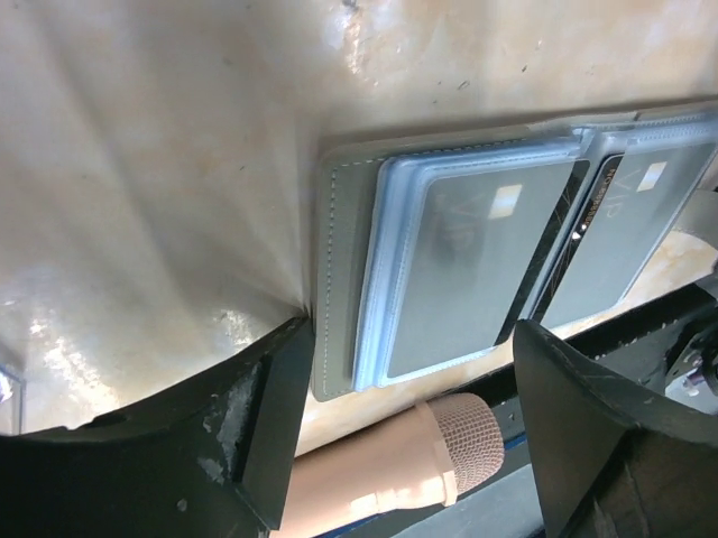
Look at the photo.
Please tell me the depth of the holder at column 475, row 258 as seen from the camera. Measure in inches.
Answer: 6.0 in
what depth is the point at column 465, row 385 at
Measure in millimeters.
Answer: 232 mm
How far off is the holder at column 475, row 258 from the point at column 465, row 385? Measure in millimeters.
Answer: 101 mm
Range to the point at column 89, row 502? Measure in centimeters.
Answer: 5.7 cm
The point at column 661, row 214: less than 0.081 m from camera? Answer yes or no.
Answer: No
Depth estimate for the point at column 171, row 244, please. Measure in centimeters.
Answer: 11.6 cm
